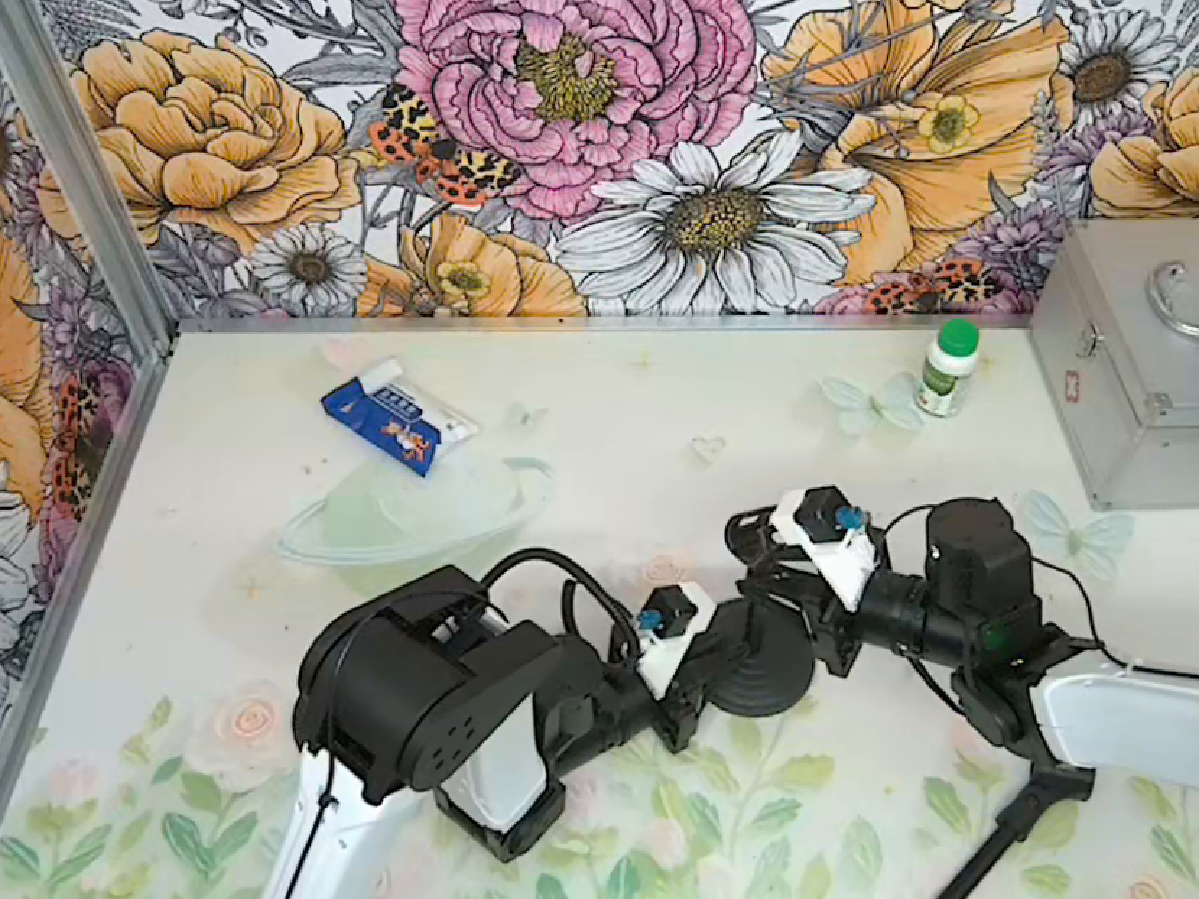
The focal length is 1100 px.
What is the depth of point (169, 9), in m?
0.983
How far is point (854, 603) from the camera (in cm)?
79.7
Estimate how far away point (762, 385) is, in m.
1.191
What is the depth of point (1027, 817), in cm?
87.2
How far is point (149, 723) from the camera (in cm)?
93.7
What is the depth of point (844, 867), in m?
0.863
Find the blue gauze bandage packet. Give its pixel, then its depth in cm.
(415, 429), 109.8 cm
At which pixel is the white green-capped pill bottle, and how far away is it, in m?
(952, 354), 1.091 m
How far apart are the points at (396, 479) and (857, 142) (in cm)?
57.0
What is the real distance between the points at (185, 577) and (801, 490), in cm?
61.1
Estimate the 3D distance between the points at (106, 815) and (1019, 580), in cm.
73.2
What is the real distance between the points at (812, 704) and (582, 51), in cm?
62.6
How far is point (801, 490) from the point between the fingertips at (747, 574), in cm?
12.7
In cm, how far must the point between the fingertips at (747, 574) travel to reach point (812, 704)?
15.5
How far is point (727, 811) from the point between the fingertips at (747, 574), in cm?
19.5
